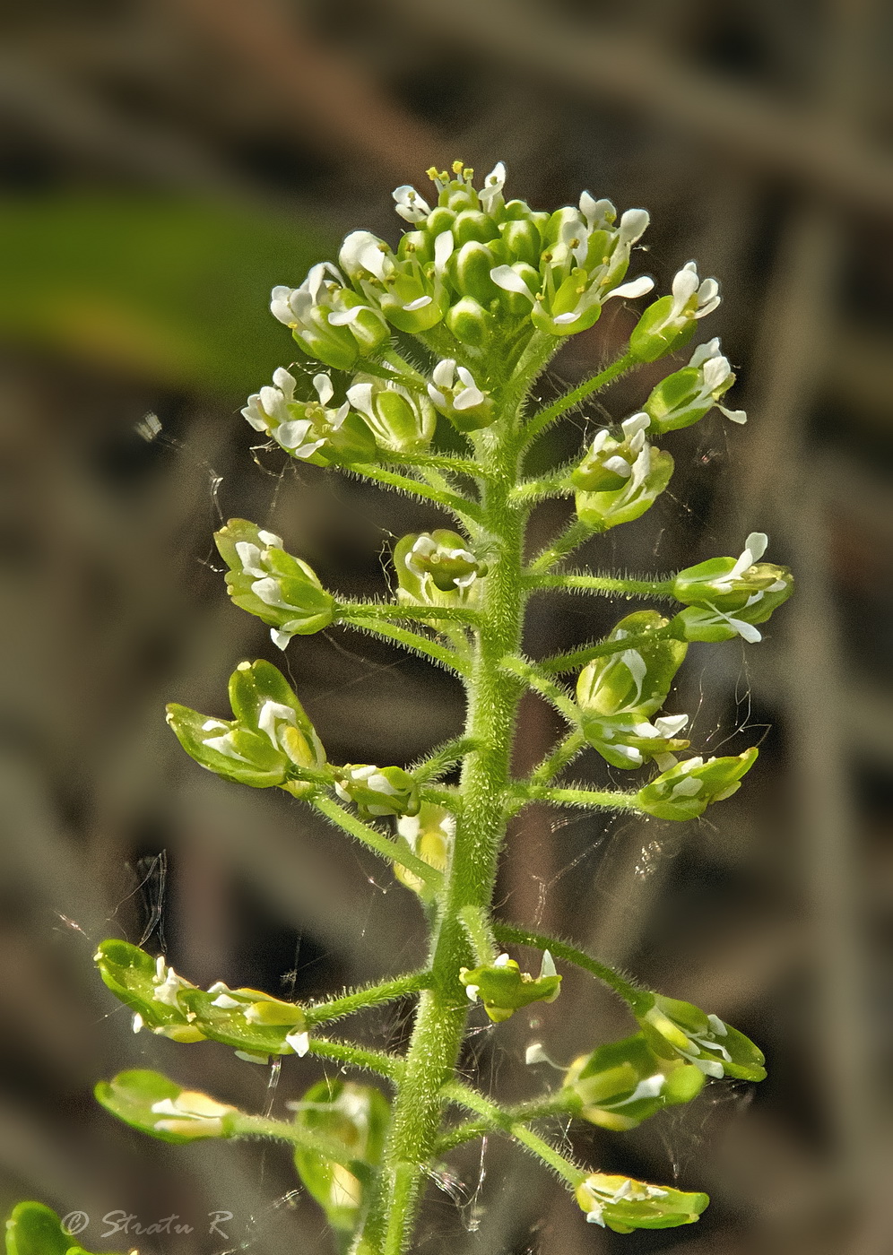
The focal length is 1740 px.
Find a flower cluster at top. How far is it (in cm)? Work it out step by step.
Position in the image: (480, 328)
Opposite edges: (295, 339), (717, 301)
Size in pixels = sqrt((717 - 295)^2 + (339 - 301)^2) = 424 px
Actual size ≈ 1.2 cm
Distance from the camera = focal length * actual size / size in pixels = 1740 * 1.2 / 424 = 4.9 cm
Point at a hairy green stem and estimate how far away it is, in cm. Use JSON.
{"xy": [578, 962], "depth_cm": 5.0}
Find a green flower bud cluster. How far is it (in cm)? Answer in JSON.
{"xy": [199, 1007], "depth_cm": 5.0}
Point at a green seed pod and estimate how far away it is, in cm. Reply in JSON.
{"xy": [345, 1132], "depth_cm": 5.5}
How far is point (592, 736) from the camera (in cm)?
5.0
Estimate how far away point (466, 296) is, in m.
0.050
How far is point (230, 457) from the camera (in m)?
0.065
